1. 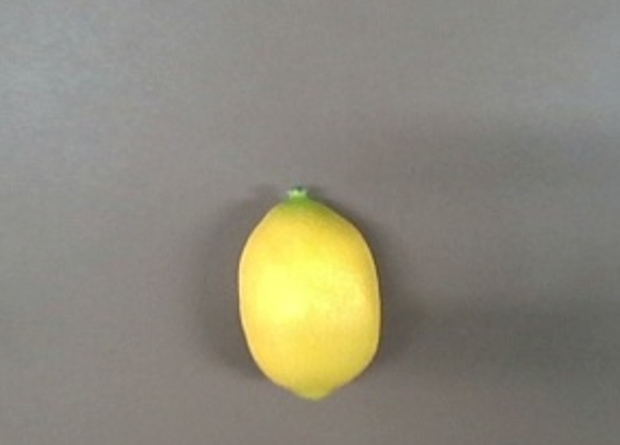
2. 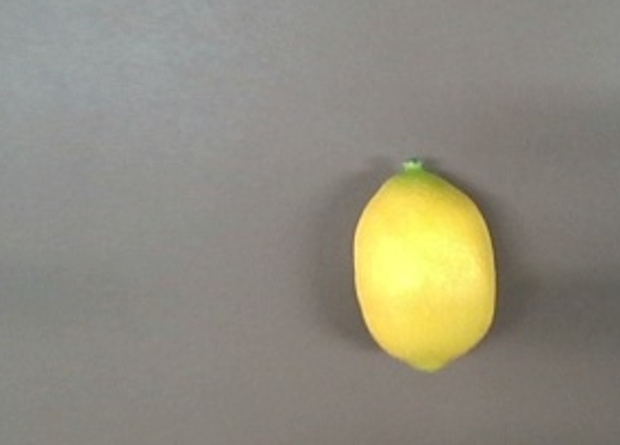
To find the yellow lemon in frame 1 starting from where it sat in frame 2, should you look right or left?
left

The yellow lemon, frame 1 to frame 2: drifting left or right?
right

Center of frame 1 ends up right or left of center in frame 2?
right

